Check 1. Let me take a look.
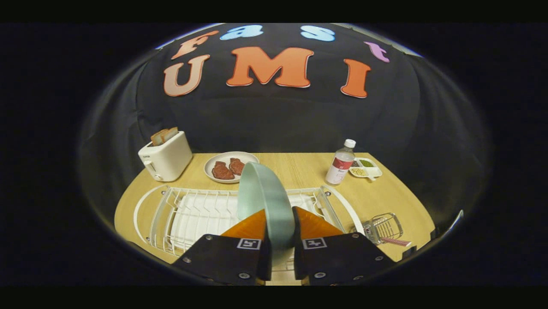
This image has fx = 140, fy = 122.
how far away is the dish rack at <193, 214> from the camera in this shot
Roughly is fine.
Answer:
285 millimetres
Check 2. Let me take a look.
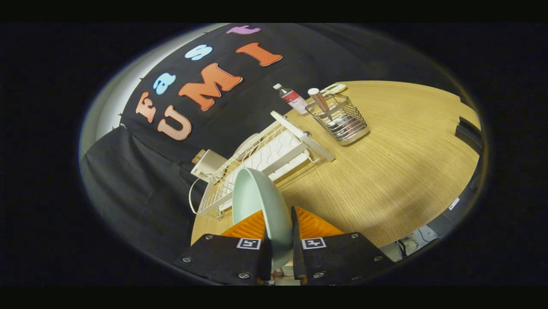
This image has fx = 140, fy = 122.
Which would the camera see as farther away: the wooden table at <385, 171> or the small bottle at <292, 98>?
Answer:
the small bottle
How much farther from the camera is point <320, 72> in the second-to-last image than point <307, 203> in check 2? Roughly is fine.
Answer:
233 millimetres
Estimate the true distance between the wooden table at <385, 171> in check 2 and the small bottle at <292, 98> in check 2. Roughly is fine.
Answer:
429 millimetres
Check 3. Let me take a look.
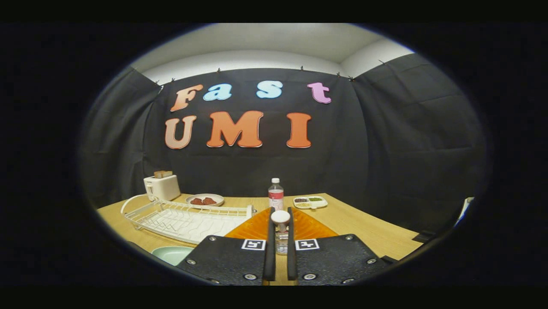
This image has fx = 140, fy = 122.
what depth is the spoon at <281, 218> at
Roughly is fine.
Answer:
109 millimetres
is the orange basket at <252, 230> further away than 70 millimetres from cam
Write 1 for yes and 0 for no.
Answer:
1
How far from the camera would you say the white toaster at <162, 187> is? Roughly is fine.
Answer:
487 millimetres
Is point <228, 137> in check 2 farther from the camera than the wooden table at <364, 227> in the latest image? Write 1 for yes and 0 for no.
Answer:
1
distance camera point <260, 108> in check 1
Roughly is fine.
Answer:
537 millimetres
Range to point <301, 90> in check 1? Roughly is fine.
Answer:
497 millimetres
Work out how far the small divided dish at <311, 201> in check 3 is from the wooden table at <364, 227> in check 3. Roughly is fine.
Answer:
327 millimetres
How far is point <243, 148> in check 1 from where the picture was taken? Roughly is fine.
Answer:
638 millimetres
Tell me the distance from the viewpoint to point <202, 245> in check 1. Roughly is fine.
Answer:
61 millimetres
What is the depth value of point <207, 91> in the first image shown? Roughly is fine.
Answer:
472 millimetres
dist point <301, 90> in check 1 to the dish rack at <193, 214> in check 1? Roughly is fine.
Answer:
609 millimetres
